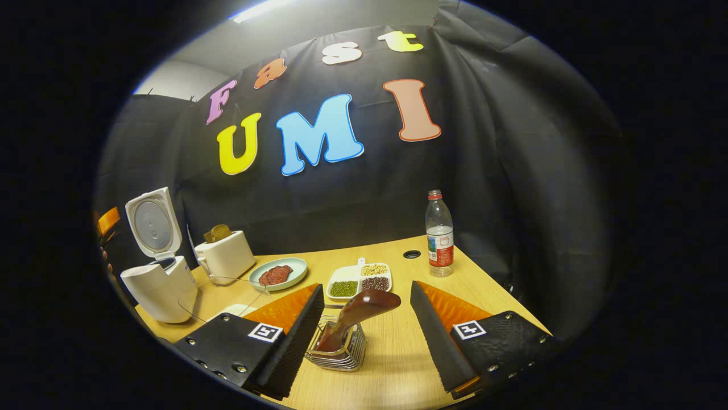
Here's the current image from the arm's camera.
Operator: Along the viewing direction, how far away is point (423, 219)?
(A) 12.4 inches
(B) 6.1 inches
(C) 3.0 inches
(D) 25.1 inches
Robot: (D) 25.1 inches
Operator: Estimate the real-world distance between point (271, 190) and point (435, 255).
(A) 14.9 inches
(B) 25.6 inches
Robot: (B) 25.6 inches
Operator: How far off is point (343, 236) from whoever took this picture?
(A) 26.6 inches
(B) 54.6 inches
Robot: (A) 26.6 inches
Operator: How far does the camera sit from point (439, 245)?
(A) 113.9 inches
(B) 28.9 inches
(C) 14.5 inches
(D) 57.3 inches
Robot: (C) 14.5 inches
